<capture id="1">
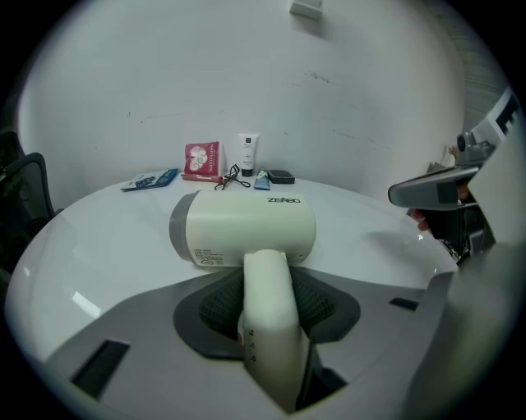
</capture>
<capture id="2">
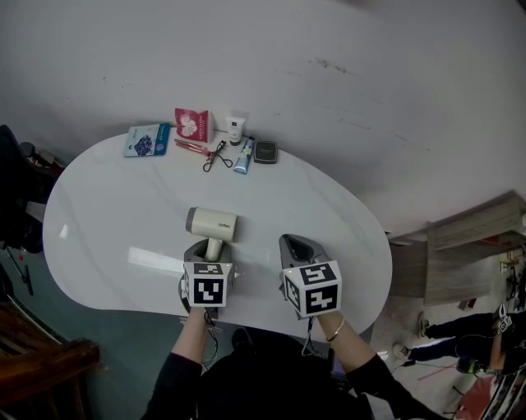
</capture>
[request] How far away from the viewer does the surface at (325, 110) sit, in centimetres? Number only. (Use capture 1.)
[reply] 28.5
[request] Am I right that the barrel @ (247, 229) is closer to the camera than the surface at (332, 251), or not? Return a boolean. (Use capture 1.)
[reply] true
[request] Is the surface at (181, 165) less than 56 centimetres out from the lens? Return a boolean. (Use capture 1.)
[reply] true
